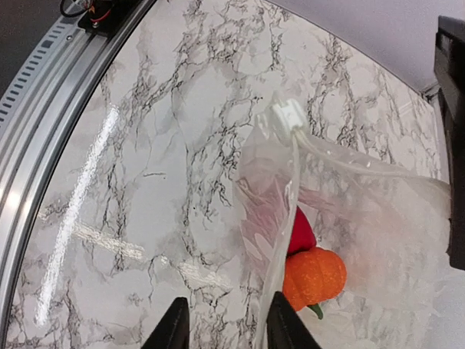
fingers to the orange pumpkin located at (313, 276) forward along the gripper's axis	0.102 m
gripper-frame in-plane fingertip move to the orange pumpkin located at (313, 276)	0.086 m right, then 0.100 m down
